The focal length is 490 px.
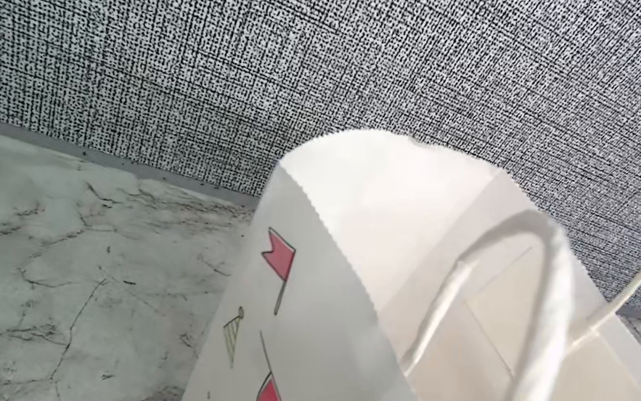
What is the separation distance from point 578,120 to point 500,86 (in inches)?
4.09

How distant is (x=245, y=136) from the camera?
49.2cm

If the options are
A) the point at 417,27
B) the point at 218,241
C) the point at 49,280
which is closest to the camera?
the point at 49,280

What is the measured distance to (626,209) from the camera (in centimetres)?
57.3

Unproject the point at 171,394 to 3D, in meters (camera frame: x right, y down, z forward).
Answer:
(-0.103, 0.130, 0.354)

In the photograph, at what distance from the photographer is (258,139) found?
0.49 metres

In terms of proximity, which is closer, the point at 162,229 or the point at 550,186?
the point at 162,229

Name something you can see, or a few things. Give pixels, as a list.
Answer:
- cord handle (544, 346)

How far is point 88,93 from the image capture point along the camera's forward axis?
45.9 cm

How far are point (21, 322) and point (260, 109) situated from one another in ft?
0.80

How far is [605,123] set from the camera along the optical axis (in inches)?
19.27

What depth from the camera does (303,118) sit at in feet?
1.57

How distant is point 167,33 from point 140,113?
81 millimetres

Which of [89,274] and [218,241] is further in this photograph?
[218,241]

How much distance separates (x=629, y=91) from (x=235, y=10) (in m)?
0.39

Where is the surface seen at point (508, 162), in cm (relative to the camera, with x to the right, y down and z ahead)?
(21.1, -3.9, 51.6)

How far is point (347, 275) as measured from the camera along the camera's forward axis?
113mm

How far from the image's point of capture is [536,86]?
1.511ft
